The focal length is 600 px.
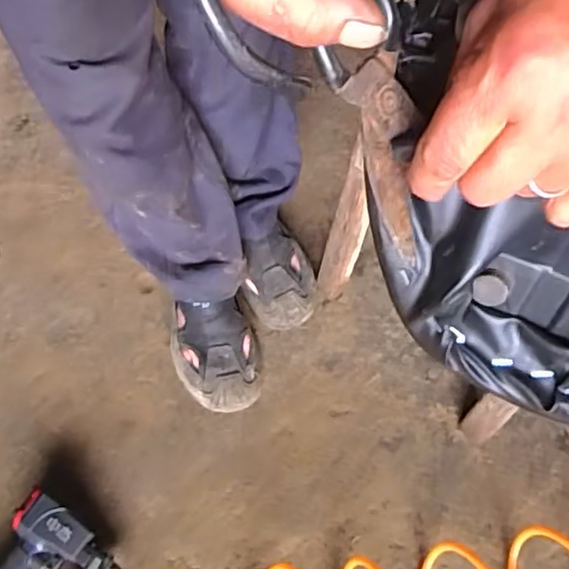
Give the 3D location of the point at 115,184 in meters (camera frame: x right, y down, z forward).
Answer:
(-0.180, -0.106, 0.633)

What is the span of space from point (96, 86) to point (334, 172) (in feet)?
1.893

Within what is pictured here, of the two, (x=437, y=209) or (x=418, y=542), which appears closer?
(x=437, y=209)

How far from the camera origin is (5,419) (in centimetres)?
78.4

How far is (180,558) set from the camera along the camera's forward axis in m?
0.704

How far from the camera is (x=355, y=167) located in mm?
687

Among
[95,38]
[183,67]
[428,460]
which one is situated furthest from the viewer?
[428,460]

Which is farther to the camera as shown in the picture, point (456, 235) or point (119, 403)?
point (119, 403)

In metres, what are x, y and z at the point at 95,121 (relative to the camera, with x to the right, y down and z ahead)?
(-0.173, -0.149, 0.543)

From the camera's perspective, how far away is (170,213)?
27.16 inches

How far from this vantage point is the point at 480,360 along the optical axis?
34.2cm

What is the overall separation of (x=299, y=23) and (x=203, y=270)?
0.560m

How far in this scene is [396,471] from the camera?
76.3 centimetres

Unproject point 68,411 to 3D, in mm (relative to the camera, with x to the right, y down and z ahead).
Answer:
(-292, 172, 800)

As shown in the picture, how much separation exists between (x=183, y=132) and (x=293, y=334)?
329 millimetres

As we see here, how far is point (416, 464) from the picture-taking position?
2.519 feet

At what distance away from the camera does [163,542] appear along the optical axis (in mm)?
711

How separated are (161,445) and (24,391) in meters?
0.207

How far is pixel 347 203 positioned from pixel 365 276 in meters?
0.210

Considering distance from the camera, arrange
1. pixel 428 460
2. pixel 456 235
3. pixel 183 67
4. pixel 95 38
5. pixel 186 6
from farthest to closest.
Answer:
1. pixel 428 460
2. pixel 183 67
3. pixel 186 6
4. pixel 95 38
5. pixel 456 235

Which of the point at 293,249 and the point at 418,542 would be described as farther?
the point at 293,249

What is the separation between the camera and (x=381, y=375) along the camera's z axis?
82.8 centimetres

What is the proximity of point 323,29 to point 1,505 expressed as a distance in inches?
28.72
